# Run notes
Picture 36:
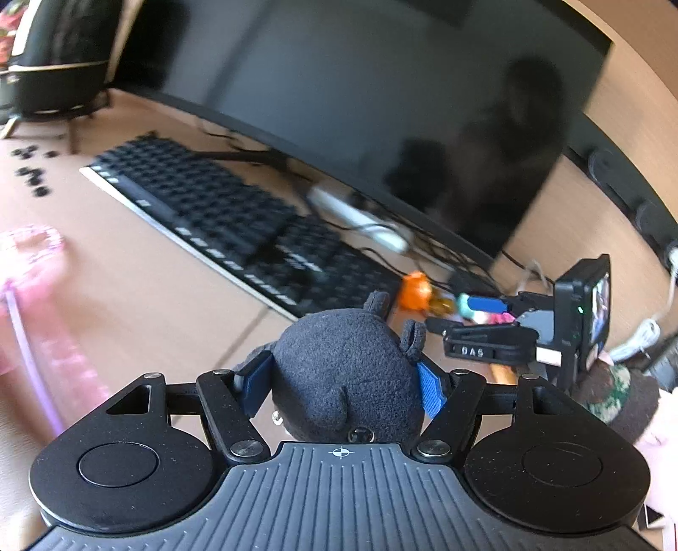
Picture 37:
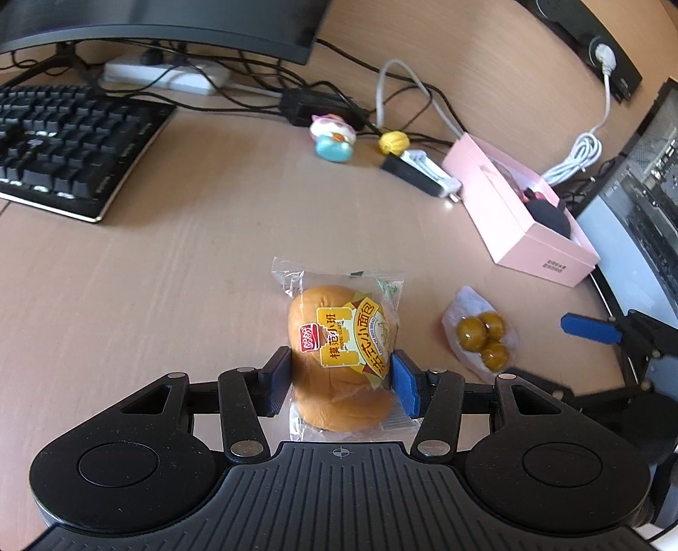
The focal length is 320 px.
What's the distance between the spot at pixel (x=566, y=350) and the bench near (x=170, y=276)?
~0.379 meters
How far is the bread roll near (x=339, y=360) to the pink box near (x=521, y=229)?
~0.263 meters
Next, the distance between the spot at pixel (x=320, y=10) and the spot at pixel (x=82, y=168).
~0.239 meters
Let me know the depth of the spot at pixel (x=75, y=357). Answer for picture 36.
~0.168 meters
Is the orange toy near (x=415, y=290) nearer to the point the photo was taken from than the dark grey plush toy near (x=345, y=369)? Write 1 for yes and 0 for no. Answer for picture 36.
0
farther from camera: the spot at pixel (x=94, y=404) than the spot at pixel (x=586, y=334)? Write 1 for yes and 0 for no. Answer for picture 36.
0
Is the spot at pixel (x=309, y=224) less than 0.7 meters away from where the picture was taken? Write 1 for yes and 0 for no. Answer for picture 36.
1
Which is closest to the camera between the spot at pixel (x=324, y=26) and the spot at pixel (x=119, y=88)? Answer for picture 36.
The spot at pixel (x=324, y=26)
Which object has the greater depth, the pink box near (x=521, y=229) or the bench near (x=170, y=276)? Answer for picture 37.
The pink box
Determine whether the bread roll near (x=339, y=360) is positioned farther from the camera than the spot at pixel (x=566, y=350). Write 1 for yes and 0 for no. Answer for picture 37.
0
